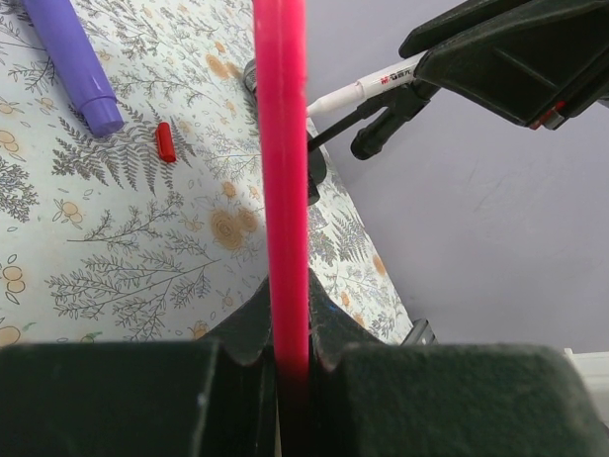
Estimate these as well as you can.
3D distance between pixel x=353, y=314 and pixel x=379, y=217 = 10.5 inches
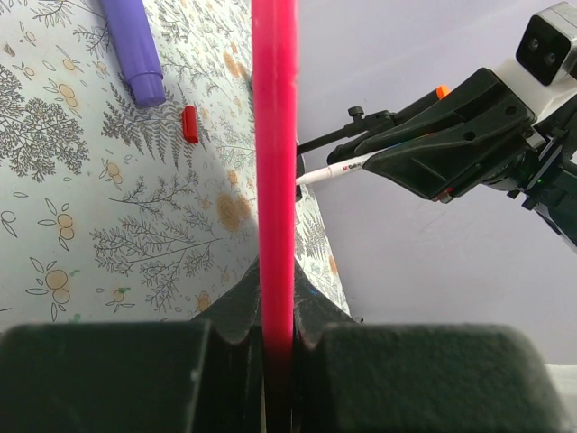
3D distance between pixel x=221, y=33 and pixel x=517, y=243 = 24.9 inches
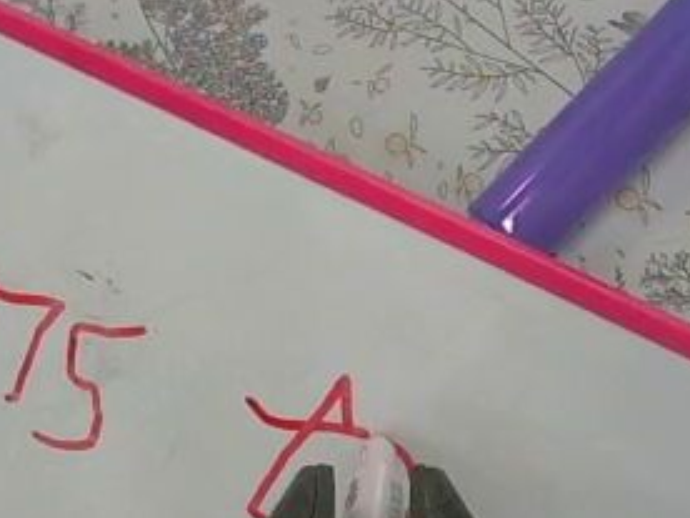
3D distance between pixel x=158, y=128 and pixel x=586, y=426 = 4.2 inches
